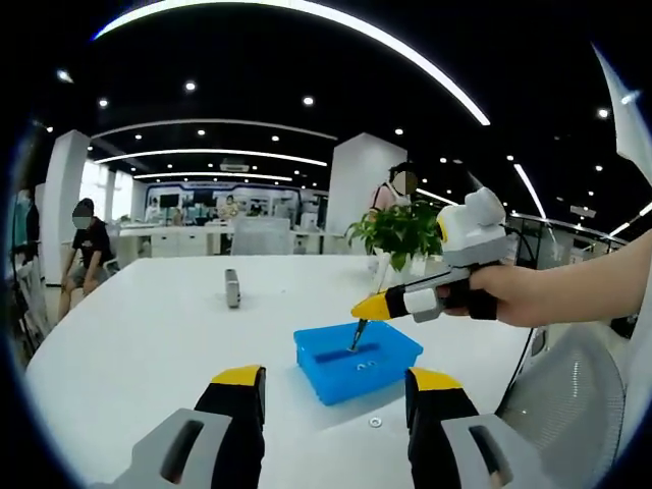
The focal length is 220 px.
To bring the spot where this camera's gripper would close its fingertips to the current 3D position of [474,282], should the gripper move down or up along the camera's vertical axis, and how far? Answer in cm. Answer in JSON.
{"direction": "up", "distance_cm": 4.2}

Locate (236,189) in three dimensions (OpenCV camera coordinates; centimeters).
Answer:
(-237.2, -177.7, 446.8)

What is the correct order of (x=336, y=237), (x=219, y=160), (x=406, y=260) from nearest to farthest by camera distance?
(x=406, y=260) → (x=336, y=237) → (x=219, y=160)

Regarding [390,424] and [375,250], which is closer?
[390,424]

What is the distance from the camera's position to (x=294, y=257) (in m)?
1.141

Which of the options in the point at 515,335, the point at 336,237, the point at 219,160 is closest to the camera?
the point at 515,335

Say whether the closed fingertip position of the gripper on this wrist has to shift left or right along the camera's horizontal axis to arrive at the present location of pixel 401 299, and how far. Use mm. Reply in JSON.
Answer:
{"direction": "right", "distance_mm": 61}

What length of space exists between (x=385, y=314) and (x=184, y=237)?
2569 mm

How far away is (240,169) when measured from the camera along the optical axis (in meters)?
4.422

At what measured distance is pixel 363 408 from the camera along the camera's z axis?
0.233m

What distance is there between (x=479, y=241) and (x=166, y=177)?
19.936 ft

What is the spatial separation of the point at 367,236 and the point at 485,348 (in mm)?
595

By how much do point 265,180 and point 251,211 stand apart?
32.70 inches

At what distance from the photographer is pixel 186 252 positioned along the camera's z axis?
204.5 cm

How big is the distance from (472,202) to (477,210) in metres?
0.010

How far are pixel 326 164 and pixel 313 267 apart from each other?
458.4 centimetres

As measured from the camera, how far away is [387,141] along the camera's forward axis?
3239mm

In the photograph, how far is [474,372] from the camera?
0.296 meters

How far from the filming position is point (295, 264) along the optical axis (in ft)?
3.221

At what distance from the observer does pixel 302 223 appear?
363.1 cm

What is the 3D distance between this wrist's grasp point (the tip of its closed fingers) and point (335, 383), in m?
0.133

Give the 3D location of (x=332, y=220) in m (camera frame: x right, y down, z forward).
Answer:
(-0.082, -0.784, 3.728)

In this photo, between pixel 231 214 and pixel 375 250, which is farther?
pixel 231 214

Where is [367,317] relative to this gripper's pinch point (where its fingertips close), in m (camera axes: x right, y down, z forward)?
(0.029, -0.002, 0.112)

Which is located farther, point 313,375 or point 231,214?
point 231,214

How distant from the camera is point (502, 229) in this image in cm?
16.4

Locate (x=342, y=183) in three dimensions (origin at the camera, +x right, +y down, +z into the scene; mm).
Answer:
(93, -1373, 3454)
